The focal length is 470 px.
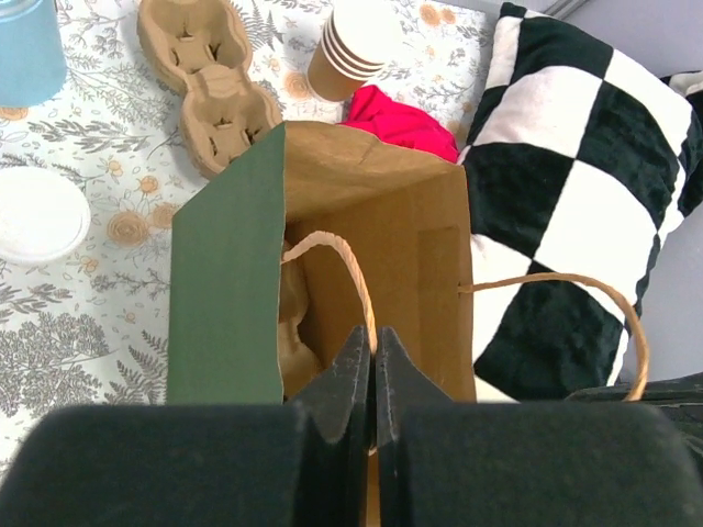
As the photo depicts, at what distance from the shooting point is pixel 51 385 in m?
0.466

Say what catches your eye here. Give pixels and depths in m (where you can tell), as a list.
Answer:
- black-and-white checked cushion (575,143): 0.579 m
- paper bag (227,275)
- bench (14,328): 0.463 m
- loose white lid (29,214): 0.462 m

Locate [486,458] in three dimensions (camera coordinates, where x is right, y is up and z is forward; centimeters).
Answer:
(0.9, -1.3, 3.1)

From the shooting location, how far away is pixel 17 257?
45.2 cm

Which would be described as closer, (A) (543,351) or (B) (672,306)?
(A) (543,351)

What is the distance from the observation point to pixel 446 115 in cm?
74.7

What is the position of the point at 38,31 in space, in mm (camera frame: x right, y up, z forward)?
(-267, 199, 421)

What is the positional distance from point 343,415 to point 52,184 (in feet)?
1.634

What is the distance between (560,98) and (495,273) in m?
0.276

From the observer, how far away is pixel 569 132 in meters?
0.588

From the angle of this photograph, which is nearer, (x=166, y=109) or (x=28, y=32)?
(x=28, y=32)

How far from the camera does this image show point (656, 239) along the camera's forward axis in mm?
583

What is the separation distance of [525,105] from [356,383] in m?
0.639

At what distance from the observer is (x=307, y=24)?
0.667 metres

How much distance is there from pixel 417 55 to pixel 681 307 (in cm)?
61.3

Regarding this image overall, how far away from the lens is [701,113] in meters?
0.682

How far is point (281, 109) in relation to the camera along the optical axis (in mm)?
625

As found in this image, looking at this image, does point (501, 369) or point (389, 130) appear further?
point (389, 130)
